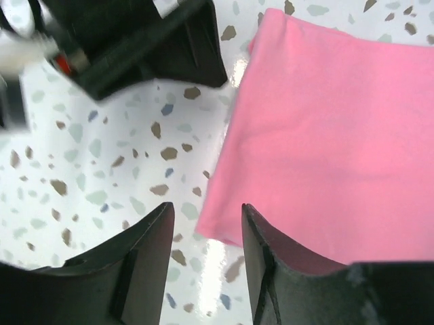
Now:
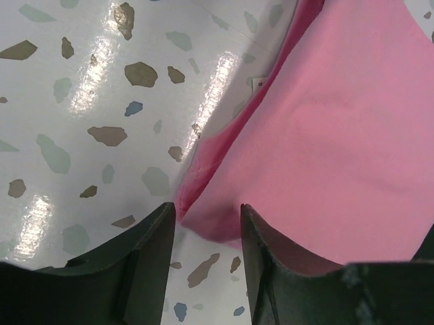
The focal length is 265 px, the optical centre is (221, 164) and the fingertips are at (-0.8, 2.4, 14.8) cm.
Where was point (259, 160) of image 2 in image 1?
[229, 181]
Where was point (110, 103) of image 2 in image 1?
[157, 173]
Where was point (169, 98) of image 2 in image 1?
[186, 161]
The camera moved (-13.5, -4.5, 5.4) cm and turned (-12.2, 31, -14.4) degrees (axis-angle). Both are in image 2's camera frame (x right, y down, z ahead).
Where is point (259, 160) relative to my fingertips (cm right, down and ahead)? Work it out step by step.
In image 1: (229, 181)
Lens distortion: small
Without the rotation = (229, 181) rotated by (12.2, -31, 14.4) degrees = (75, 103)
Shift in x = 75 - 259 = -184 px
Pixels from centre = 75 - 221 = -146 px
Depth = (focal length * move right - pixels from centre * move ahead) / shift = (265 * (-13.5) - (-146) * 5.4) / (-184) = (-3577.5 - (-788.4)) / (-184) = -2789.1 / (-184) = 15.2 cm
Right of the camera = (x - centre x) * depth / focal length = (259 - 221) * 15.2 / 265 = 2.2 cm
Down from the camera = (y - centre y) * depth / focal length = (160 - 164) * 15.2 / 265 = -0.2 cm
From the fingertips = (right, down, depth) - fingertips = (2.2, -0.2, 15.2) - (-0.8, 2.4, 14.8) = (3.0, -2.6, 0.4) cm
Is that point where the fingertips would close? no
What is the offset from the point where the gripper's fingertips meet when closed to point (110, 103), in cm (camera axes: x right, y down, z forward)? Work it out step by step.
In image 1: (157, 173)
Lens distortion: small
Without the rotation = (157, 173) rotated by (12.2, -31, 14.4) degrees = (-35, 61)
Shift in x = -35 - 110 = -145 px
Pixels from centre = -35 - 221 = -256 px
Depth = (focal length * move right - pixels from centre * move ahead) / shift = (265 * (-13.5) - (-256) * 5.4) / (-145) = (-3577.5 - (-1382.4)) / (-145) = -2195.1 / (-145) = 15.1 cm
Right of the camera = (x - centre x) * depth / focal length = (110 - 221) * 15.1 / 265 = -6.3 cm
Down from the camera = (y - centre y) * depth / focal length = (103 - 164) * 15.1 / 265 = -3.5 cm
From the fingertips = (right, down, depth) - fingertips = (-6.3, -3.5, 15.1) - (-0.8, 2.4, 14.8) = (-5.5, -5.9, 0.3) cm
Is that point where the fingertips would close? no
